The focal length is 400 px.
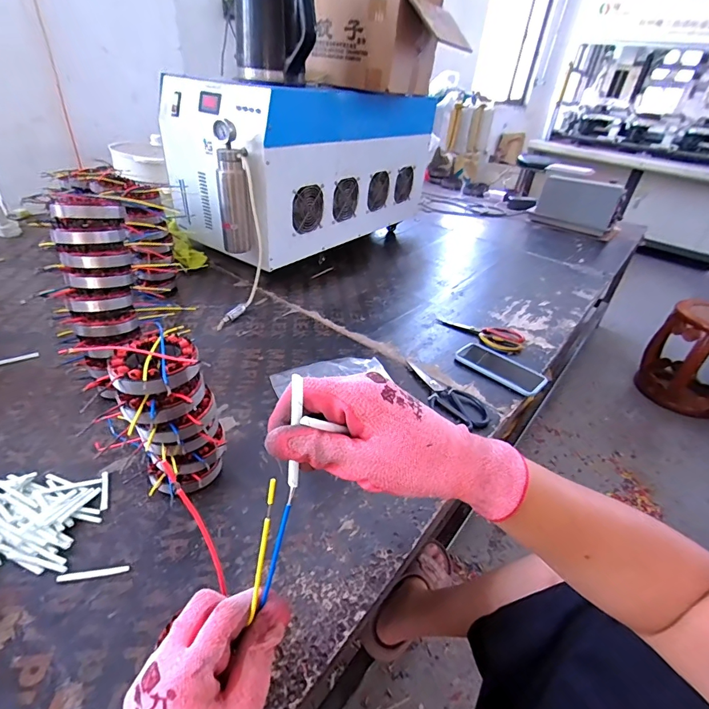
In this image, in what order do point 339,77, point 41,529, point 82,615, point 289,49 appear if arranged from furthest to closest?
1. point 339,77
2. point 289,49
3. point 41,529
4. point 82,615

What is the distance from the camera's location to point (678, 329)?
57.69 inches

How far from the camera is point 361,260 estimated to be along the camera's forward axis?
1.245 metres

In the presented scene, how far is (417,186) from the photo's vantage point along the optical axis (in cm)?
143.8

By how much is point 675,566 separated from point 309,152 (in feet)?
3.124

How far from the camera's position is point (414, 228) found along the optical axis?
1.521 m

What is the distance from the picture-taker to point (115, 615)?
390 mm

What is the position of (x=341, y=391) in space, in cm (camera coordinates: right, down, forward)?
(-0.8, 2.1, 23.2)

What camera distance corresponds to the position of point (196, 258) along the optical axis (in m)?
1.045

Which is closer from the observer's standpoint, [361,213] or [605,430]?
[361,213]

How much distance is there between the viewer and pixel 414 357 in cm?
81.2

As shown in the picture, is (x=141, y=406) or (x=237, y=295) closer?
(x=141, y=406)

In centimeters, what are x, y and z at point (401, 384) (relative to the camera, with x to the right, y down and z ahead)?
(8.6, 5.5, 73.8)

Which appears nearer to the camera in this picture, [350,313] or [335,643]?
[335,643]

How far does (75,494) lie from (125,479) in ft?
0.178

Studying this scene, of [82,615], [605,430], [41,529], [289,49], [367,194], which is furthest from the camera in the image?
[605,430]

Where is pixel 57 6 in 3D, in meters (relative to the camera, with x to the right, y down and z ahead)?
(-0.840, -0.985, 1.138)

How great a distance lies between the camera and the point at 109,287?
59.2 centimetres

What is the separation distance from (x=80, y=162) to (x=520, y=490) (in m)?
1.624

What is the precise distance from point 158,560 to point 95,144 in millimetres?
1447

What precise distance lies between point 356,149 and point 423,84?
267mm

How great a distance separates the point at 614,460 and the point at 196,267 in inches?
57.37

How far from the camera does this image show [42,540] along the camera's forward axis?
17.04 inches
